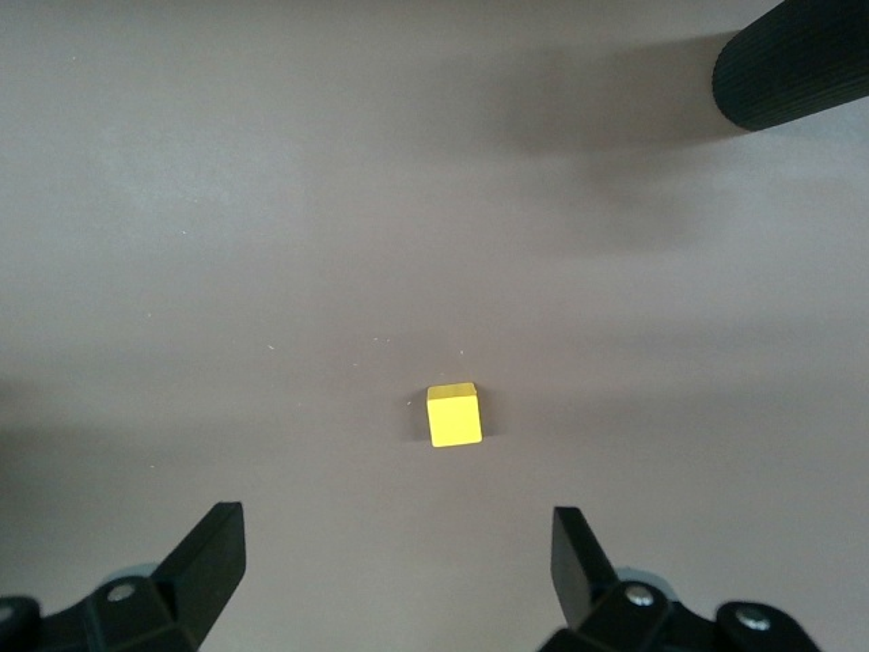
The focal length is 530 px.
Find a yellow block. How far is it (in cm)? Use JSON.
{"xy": [454, 408], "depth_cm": 51.3}
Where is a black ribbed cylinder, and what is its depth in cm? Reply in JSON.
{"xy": [797, 61], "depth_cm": 38.2}
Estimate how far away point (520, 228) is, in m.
0.531
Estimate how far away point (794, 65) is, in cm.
38.8
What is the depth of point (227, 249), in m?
0.535
